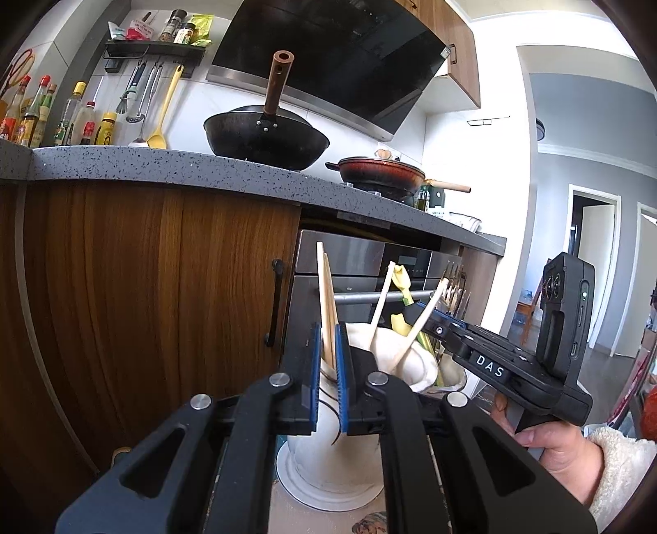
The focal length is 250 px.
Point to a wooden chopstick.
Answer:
(324, 296)

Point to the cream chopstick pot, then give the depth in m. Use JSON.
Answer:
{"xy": [328, 452], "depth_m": 0.125}

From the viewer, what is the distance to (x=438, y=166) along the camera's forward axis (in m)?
1.27

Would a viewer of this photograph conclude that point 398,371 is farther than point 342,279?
No

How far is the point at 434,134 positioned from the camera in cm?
126.9

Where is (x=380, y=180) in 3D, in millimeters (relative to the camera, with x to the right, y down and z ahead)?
(181, -291, 779)

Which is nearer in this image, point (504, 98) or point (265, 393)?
point (265, 393)

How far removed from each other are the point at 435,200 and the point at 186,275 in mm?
1169

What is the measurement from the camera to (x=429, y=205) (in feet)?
3.68

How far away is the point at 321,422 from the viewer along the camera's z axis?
0.13m

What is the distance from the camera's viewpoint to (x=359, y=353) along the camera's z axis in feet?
0.32

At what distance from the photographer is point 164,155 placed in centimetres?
24.4

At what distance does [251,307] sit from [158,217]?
0.663ft

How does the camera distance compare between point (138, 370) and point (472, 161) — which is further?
point (472, 161)

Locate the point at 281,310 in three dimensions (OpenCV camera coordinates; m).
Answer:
(-0.074, 0.069, 0.422)

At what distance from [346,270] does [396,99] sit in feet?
3.14

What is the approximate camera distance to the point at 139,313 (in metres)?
0.29

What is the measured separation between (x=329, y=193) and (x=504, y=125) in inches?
47.35

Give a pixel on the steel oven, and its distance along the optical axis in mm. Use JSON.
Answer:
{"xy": [357, 263], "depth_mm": 498}

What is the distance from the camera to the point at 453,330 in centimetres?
16.8
